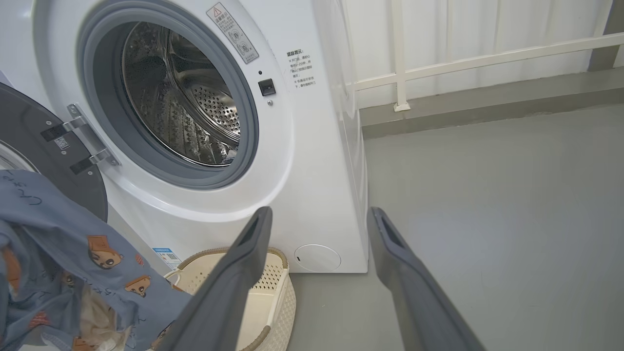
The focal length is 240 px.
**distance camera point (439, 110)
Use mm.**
Its depth is about 1008 mm.

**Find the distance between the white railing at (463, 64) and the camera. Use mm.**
Depth: 983 mm.

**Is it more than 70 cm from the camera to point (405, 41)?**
yes

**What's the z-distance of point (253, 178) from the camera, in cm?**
It's roughly 45.2 cm from the lens.

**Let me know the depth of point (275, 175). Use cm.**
43.5 cm from the camera.

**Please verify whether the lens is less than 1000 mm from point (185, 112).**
yes

